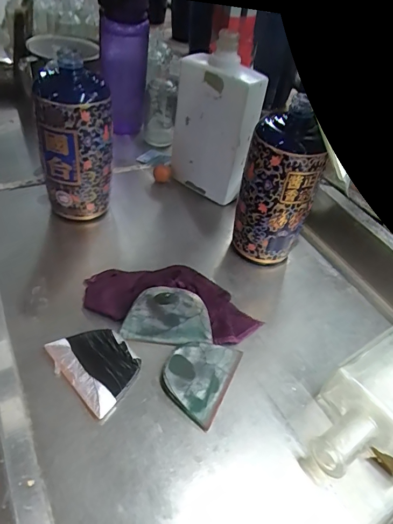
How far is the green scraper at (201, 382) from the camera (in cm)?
35.9
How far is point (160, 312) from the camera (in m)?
0.388
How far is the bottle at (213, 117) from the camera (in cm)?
54.1
